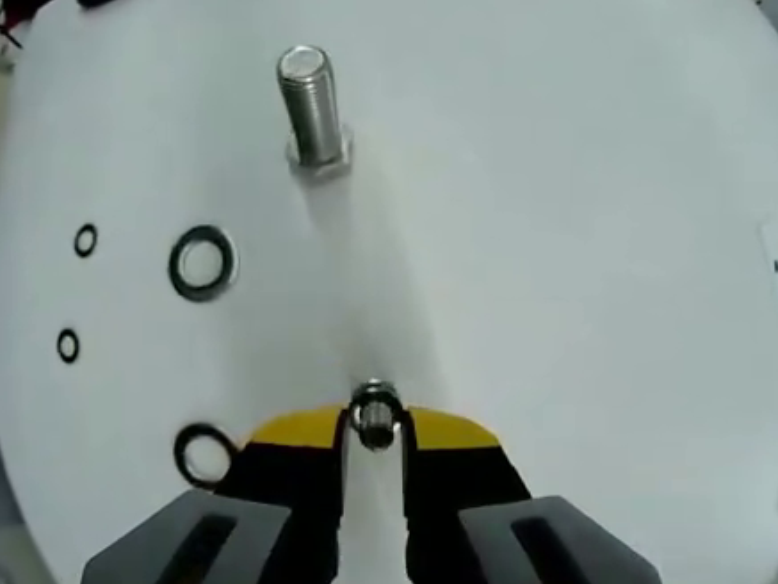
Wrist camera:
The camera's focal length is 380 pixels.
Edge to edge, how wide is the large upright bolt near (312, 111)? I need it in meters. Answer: Looks like 0.018 m.
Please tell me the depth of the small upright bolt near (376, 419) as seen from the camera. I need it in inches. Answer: 4.5 in or so.
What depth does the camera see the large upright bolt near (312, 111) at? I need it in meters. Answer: 0.127 m.
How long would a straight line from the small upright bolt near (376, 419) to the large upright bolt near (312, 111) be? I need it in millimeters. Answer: Roughly 107 mm.
